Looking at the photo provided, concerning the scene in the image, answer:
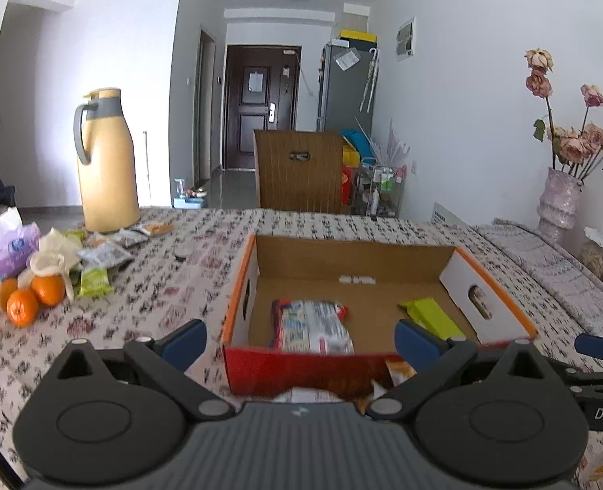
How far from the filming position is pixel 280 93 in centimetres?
424.7

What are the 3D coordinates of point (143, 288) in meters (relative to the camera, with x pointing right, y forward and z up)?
(-0.232, 0.386, -0.063)

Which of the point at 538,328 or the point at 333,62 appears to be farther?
the point at 333,62

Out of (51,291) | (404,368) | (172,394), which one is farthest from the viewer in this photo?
(51,291)

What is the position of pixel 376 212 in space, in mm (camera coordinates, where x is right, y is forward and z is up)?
(566, 2179, 246)

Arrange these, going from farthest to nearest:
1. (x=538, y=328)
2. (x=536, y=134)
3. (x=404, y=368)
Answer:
(x=536, y=134) → (x=538, y=328) → (x=404, y=368)

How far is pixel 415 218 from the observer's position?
6.132 ft

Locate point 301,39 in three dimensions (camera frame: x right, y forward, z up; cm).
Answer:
(0.5, 380.7, 321.5)

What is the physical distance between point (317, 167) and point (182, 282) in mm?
939

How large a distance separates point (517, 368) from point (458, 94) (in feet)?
5.49

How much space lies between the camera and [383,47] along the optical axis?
239.2cm

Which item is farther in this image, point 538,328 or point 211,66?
point 211,66

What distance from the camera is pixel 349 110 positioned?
283.1 cm

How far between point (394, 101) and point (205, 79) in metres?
2.60

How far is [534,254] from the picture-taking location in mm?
590

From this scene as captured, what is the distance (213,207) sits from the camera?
9.592ft

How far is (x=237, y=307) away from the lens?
26.9 cm

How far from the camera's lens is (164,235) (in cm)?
55.1

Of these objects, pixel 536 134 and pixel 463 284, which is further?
pixel 536 134

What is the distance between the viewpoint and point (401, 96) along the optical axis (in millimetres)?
2070

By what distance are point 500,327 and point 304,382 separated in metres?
0.26

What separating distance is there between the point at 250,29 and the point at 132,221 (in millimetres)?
4560

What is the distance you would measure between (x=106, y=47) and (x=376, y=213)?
9.816 feet
